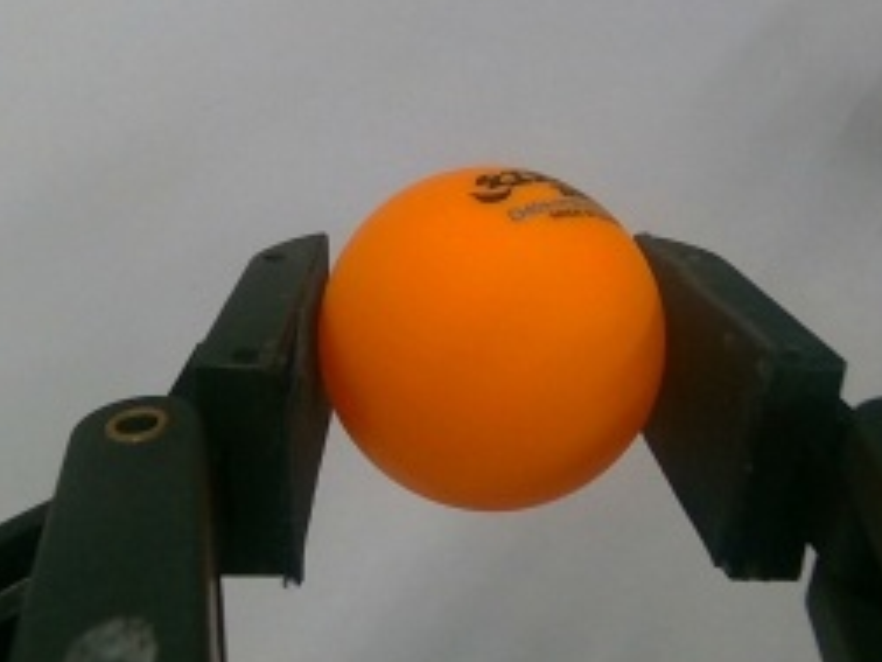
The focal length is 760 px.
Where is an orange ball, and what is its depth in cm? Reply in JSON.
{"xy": [491, 323], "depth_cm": 8.1}
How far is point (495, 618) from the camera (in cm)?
18.8
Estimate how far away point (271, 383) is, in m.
0.075
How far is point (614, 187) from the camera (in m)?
0.266
